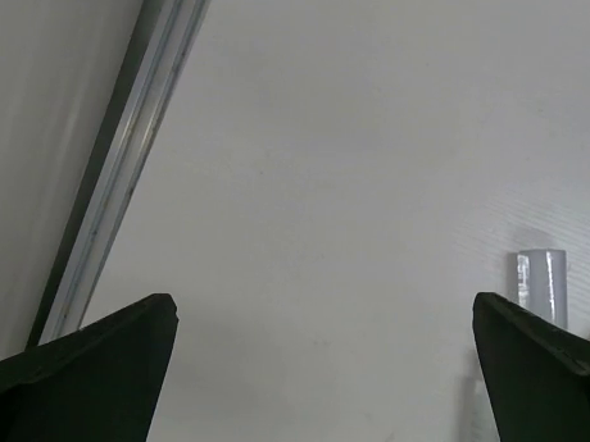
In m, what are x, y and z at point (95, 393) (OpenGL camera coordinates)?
(-0.041, -0.036, -0.106)

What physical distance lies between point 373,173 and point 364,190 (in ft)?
0.052

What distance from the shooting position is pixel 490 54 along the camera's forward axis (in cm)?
41.6

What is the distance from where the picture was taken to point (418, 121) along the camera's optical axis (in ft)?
1.375

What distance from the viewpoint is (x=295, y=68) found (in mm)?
446

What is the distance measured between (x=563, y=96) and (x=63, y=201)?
1.519 ft

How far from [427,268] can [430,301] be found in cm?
2.7

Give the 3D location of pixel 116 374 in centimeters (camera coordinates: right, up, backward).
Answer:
(-4.0, -3.5, -11.5)

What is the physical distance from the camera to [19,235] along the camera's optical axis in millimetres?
468

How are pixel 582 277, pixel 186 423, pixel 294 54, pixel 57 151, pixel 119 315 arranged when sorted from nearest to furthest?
pixel 119 315 < pixel 582 277 < pixel 186 423 < pixel 294 54 < pixel 57 151

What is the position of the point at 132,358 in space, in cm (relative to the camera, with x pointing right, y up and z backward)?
(-3.9, -3.3, -12.3)

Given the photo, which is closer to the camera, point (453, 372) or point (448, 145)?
point (453, 372)

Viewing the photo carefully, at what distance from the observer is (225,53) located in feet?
1.511

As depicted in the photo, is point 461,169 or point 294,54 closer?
point 461,169

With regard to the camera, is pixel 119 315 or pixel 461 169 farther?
pixel 461 169

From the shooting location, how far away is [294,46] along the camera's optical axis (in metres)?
0.449

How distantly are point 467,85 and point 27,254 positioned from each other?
424mm

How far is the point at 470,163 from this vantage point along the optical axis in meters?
0.406

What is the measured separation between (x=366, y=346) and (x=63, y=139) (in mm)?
335

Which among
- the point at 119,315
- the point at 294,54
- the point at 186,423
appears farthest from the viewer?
the point at 294,54

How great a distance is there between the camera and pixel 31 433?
8.5 cm

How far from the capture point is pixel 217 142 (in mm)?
450

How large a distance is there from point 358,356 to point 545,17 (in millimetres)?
324
